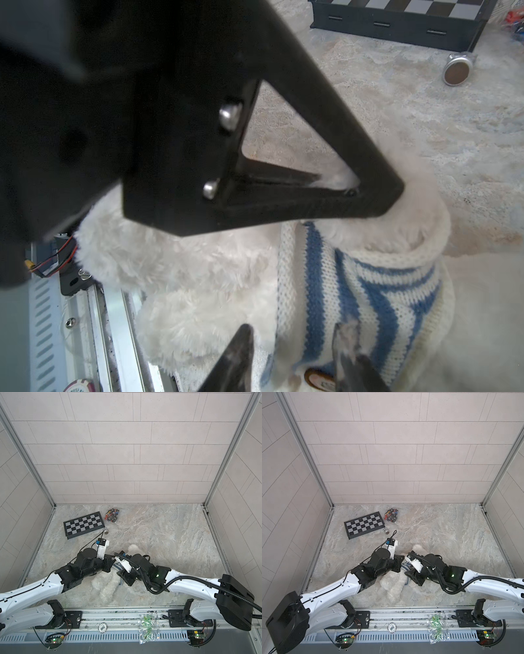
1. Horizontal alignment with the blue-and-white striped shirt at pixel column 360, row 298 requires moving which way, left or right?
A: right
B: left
A
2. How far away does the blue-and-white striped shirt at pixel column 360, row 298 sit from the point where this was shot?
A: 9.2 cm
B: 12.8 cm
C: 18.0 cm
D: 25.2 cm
A
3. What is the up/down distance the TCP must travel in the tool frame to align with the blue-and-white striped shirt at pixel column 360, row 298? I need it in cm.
Up: 1.6 cm
